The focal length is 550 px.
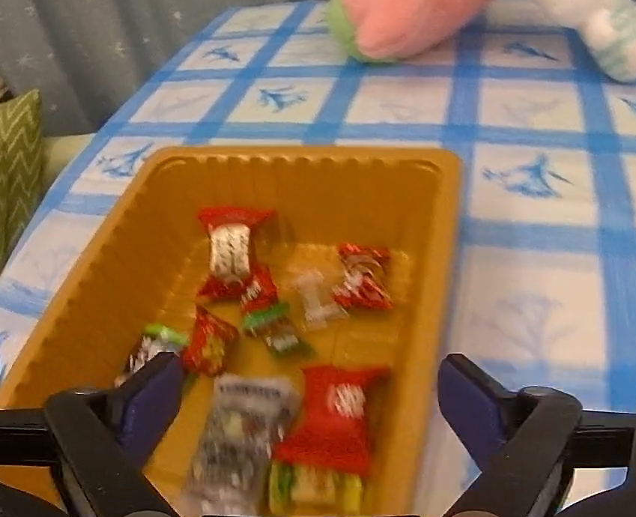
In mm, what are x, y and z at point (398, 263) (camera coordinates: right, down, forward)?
(52, 3, 362)

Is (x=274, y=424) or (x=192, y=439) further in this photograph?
(x=192, y=439)

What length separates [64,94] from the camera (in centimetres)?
106.3

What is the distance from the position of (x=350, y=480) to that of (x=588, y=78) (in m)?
0.430

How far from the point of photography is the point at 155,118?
0.556m

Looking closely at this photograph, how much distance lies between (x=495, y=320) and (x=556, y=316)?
0.038 metres

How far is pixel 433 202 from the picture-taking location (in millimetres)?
315

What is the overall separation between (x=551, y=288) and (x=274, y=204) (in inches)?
7.47

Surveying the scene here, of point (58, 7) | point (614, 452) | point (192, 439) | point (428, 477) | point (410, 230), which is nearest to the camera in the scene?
point (614, 452)

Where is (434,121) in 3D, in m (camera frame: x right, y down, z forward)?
(0.101, -0.117, 0.464)

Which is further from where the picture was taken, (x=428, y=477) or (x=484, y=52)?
(x=484, y=52)

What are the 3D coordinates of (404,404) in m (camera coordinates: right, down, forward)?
(0.035, 0.060, 0.222)

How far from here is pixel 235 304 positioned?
0.361 meters

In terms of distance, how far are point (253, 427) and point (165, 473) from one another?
6.2 centimetres

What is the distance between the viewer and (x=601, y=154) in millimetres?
395

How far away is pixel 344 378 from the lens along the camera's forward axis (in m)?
0.281

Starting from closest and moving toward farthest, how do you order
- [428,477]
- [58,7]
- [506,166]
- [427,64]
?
1. [428,477]
2. [506,166]
3. [427,64]
4. [58,7]

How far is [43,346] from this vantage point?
28.0 cm

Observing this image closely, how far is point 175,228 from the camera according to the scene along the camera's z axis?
0.390 m

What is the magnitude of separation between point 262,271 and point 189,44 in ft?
1.529

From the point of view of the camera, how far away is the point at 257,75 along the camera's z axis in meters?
0.583

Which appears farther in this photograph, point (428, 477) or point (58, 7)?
point (58, 7)

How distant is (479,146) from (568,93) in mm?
121
